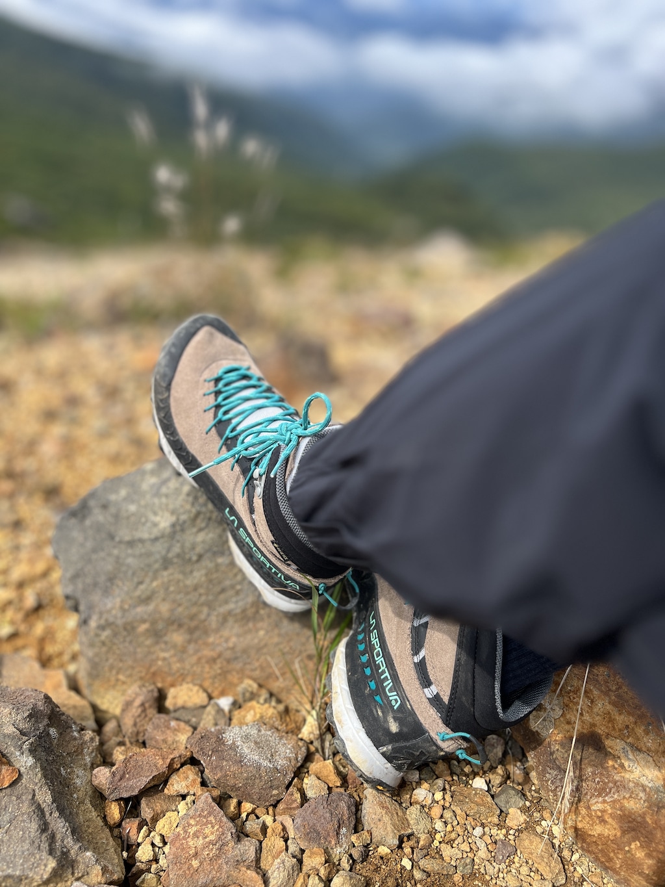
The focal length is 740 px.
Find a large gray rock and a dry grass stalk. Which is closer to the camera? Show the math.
Large gray rock: pixel (167, 593), depth ≈ 64.8 cm
Dry grass stalk: pixel (567, 772), depth ≈ 50.5 cm
Comparison: 50.5 < 64.8
Closer: dry grass stalk
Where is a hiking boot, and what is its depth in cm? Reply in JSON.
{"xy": [240, 456], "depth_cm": 58.7}
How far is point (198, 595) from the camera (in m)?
0.648
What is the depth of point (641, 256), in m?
0.347
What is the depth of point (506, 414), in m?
0.356
